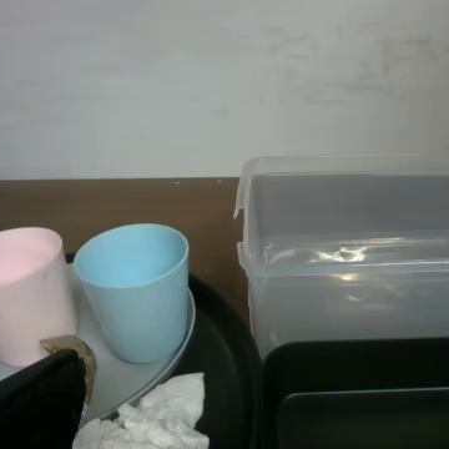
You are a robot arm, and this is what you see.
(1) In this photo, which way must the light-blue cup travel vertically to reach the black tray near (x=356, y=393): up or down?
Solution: down
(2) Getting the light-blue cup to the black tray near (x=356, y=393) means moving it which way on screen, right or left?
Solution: right
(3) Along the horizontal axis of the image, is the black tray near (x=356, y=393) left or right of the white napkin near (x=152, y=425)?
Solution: right
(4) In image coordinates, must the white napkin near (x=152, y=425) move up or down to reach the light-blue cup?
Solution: up
